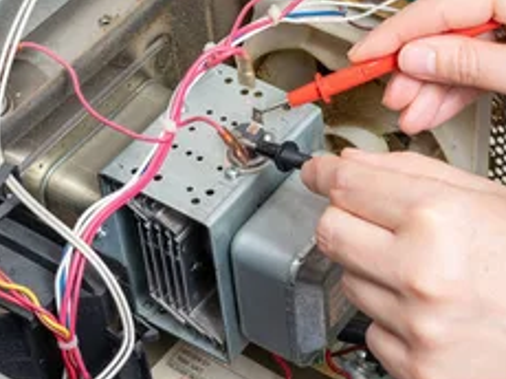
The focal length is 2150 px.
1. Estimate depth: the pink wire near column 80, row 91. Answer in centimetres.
114.8 centimetres
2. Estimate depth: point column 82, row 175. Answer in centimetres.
114.4 centimetres
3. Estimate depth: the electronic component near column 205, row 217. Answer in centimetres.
109.4 centimetres
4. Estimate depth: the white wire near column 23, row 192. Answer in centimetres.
108.9 centimetres
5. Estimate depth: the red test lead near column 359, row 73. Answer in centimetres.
114.7 centimetres
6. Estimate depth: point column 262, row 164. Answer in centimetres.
111.7 centimetres
